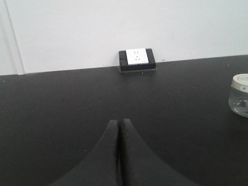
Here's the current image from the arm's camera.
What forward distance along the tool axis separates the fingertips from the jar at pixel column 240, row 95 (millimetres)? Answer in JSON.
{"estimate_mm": 268}
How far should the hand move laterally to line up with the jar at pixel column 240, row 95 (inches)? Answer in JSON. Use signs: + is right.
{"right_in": 10.2}
